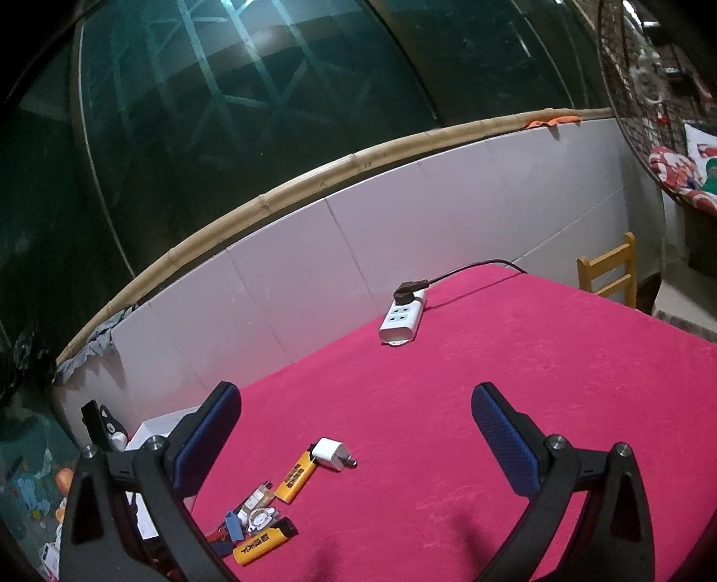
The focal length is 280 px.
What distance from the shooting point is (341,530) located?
0.584 ft

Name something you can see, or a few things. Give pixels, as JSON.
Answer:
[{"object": "wooden chair", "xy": [611, 269]}]

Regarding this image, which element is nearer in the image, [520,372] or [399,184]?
[520,372]

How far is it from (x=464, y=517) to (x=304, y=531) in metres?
0.145

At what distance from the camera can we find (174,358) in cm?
44.2

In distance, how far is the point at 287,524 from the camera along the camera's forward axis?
7.48 inches

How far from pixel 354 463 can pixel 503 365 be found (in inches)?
7.50

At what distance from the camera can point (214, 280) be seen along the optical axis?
43.2 centimetres

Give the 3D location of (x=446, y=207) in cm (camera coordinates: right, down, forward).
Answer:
(17.8, -18.7, 50.1)

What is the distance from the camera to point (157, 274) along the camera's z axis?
0.426 m

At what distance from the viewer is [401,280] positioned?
51.5cm

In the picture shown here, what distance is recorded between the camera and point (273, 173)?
58.7 cm

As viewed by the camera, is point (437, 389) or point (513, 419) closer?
point (513, 419)

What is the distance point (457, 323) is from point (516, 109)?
71.2 cm

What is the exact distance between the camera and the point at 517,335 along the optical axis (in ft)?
0.962

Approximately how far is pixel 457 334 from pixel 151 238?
70.2cm

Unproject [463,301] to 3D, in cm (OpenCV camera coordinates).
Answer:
(17.3, -0.2, 42.1)

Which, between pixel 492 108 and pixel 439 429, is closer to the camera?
pixel 439 429
